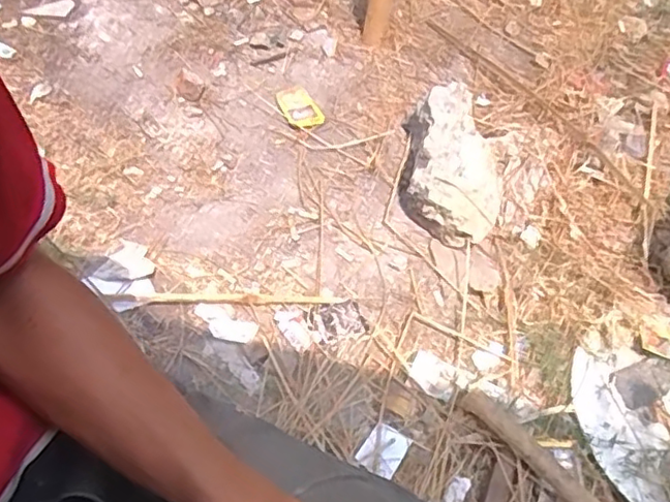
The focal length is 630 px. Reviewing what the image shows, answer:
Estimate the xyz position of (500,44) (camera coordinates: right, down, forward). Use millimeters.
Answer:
(368, -457, 1395)

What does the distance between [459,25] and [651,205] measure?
1.862ft

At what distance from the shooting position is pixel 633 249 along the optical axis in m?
1.115

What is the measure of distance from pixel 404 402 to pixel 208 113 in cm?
63.8

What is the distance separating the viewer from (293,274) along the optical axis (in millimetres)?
1024

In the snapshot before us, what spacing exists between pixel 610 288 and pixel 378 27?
2.237 ft

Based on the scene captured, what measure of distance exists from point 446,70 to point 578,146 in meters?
0.310

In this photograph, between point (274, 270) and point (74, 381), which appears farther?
point (274, 270)

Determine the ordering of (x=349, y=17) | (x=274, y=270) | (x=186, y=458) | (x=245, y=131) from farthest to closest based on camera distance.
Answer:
(x=349, y=17) → (x=245, y=131) → (x=274, y=270) → (x=186, y=458)

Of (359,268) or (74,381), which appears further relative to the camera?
(359,268)

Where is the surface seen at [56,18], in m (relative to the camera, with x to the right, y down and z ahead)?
(-0.535, -0.448, 1.208)

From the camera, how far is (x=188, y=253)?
39.50 inches

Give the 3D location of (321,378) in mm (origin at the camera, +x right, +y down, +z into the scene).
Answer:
(-20, 186, 916)

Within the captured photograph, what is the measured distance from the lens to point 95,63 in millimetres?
1178

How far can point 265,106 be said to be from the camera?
3.915 feet

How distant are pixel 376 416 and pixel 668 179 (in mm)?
760

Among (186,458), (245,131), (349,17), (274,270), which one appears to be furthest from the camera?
(349,17)

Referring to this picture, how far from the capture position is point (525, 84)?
1.323 metres

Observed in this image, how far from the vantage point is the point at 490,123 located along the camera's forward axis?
49.65 inches

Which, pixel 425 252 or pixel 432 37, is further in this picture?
pixel 432 37

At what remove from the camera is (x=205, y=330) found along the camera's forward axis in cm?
93.0

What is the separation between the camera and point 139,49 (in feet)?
3.978

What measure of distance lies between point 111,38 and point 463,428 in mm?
951
